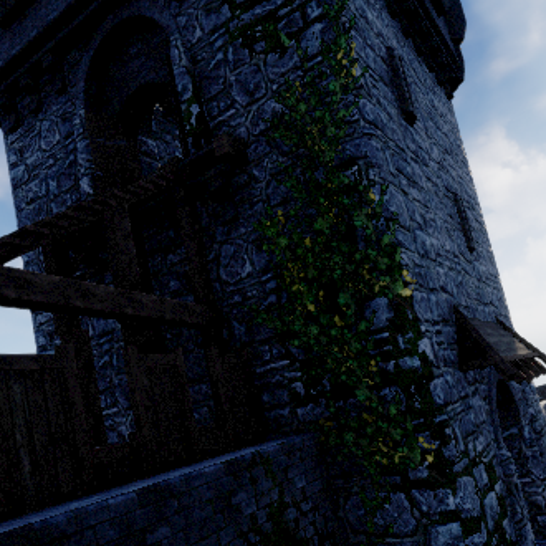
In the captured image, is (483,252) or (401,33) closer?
(401,33)

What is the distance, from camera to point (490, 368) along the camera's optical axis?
11.8 metres

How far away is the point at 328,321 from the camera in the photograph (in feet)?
29.2

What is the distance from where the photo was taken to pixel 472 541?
7554 mm

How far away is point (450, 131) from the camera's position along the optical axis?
16384mm

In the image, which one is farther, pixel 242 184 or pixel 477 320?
pixel 477 320

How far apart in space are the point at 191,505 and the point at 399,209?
20.0 feet

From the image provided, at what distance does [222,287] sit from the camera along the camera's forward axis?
10.4 m

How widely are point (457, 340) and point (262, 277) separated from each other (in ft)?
13.0

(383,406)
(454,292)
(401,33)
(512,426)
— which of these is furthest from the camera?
(401,33)

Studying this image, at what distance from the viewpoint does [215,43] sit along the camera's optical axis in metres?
11.2

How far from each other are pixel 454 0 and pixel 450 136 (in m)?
5.84

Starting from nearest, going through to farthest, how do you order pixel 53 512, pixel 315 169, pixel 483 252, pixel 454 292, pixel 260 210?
pixel 53 512, pixel 315 169, pixel 260 210, pixel 454 292, pixel 483 252

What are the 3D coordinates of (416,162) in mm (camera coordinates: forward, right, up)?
(11408, 3035, 2235)

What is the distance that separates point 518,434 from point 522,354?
8.89 feet

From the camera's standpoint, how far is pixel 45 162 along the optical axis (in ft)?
46.0

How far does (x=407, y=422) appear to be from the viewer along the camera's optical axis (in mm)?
8051

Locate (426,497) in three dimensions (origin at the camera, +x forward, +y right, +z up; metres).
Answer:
(7.76, 2.39, -3.51)

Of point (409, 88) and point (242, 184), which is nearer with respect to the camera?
point (242, 184)

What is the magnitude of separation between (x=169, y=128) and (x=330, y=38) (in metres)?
9.88

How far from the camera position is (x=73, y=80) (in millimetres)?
13635

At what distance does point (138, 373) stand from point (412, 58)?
1147 cm

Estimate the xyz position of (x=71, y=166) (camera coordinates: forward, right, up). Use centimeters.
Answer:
(1340, -479, 245)
